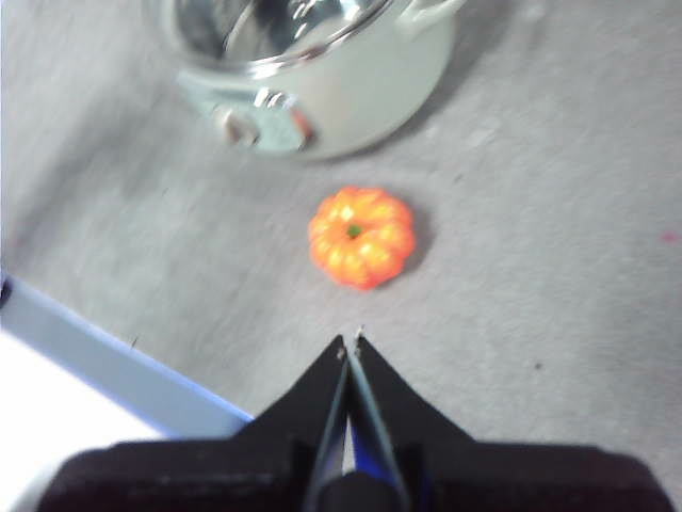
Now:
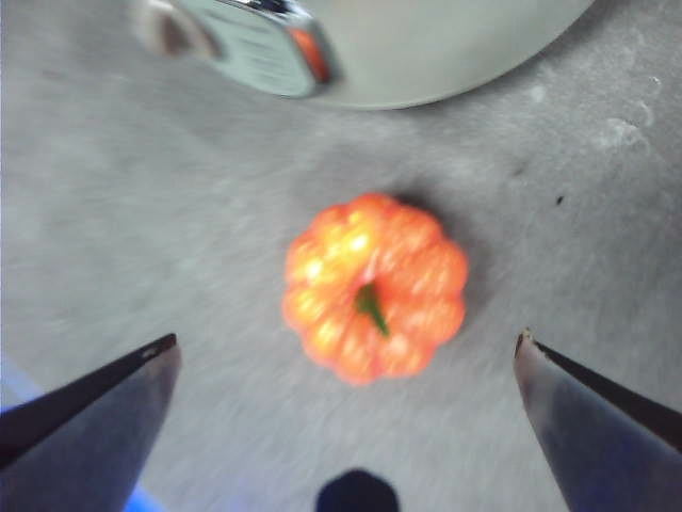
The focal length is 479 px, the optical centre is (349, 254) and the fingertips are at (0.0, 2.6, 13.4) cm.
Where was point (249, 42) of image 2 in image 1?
[270, 122]
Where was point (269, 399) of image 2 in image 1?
[316, 330]
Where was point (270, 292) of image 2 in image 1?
[306, 271]
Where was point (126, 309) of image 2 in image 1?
[223, 303]
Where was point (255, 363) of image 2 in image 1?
[304, 312]
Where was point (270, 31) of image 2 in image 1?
[279, 113]
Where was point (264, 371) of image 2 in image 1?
[310, 316]
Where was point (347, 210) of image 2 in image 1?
[335, 195]
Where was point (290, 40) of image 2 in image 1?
[288, 115]
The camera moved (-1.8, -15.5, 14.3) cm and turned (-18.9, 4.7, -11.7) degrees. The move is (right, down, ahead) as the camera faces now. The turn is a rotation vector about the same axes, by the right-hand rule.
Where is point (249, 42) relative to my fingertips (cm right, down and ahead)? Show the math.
Match in image 1: (270, 122)
Lens distortion: small
With the camera's turn undone = (270, 122) rotated by (18.9, -4.7, 11.7) degrees = (264, -98)
Parallax in y = -98 − 42 = -140 px
Pixels from centre = -98 − 254 = -352 px
Depth = (focal length × move down − pixels from centre × move ahead) / parallax = (479 × (-15.5) − (-352) × 14.3) / (-140) = (-7424.5 − (-5033.6)) / (-140) = -2390.9 / (-140) = 17.1 cm
Right of the camera = (x − centre x) × depth / focal length = (249 − 349) × 17.1 / 479 = -3.6 cm
Down from the camera = (y − centre y) × depth / focal length = (42 − 254) × 17.1 / 479 = -7.6 cm
From the fingertips = (right, down, depth) − fingertips = (-3.6, -7.6, 17.1) − (0.0, 2.6, 13.4) = (-3.6, -10.2, 3.7) cm
Between the fingers? no
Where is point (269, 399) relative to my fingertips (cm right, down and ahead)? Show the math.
Match in image 1: (316, 330)
Lens distortion: small
With the camera's turn undone = (316, 330) rotated by (18.9, -4.7, 11.7) degrees = (277, 159)
Parallax in y = 159 − 399 = -240 px
Pixels from centre = 159 − 254 = -95 px
Depth = (focal length × move down − pixels from centre × move ahead) / parallax = (479 × (-15.5) − (-95) × 14.3) / (-240) = (-7424.5 − (-1358.5)) / (-240) = -6066 / (-240) = 25.3 cm
Right of the camera = (x − centre x) × depth / focal length = (269 − 349) × 25.3 / 479 = -4.2 cm
Down from the camera = (y − centre y) × depth / focal length = (399 − 254) × 25.3 / 479 = 7.7 cm
From the fingertips = (right, down, depth) − fingertips = (-4.2, 7.7, 25.3) − (0.0, 2.6, 13.4) = (-4.2, 5.1, 11.9) cm
Between the fingers? no
